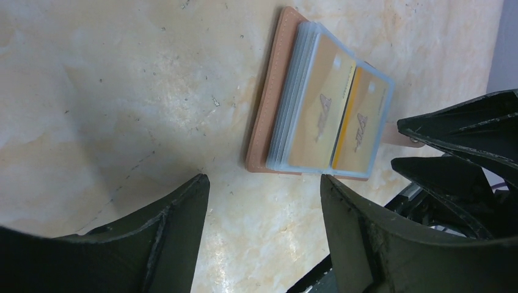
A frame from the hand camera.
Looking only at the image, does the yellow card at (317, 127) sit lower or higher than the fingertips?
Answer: In the image, the yellow card at (317, 127) appears higher than the fingertips.
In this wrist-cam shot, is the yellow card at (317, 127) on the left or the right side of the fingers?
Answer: Should be right.
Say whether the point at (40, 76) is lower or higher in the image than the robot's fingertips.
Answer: In the image, the point at (40, 76) appears higher than the robot's fingertips.
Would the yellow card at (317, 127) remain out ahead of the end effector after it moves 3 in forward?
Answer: nope
